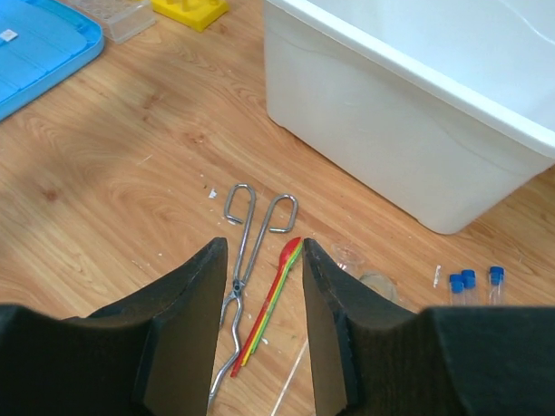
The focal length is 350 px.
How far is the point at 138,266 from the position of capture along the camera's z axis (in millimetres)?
346

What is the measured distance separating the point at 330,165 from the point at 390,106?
0.134 metres

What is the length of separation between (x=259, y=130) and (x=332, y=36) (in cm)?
18.7

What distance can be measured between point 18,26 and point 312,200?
1.633ft

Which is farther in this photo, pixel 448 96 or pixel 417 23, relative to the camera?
pixel 417 23

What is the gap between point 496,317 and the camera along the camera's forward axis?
3.3cm

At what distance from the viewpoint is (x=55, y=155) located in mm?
406

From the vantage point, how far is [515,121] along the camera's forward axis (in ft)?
0.754

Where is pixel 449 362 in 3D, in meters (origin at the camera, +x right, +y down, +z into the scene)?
(0.015, 0.014, 0.031)

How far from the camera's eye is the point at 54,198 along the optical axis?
378 mm

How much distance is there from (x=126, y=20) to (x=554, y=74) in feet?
1.796

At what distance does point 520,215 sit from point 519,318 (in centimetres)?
45.7

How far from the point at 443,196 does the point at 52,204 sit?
15.79 inches

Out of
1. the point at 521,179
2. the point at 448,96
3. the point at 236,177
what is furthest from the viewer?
the point at 236,177

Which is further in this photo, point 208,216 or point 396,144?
point 208,216

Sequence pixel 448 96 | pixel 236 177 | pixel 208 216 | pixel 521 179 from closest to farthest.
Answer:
pixel 448 96, pixel 521 179, pixel 208 216, pixel 236 177

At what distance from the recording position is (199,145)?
0.427 metres

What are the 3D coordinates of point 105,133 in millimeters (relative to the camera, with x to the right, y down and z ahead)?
(-209, -91, 426)

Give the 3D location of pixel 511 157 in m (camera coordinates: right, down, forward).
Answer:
(0.172, -0.037, 0.255)

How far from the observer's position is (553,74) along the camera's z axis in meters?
0.374

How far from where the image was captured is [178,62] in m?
0.499

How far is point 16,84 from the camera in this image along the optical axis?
1.467 feet

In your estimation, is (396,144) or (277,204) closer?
(396,144)
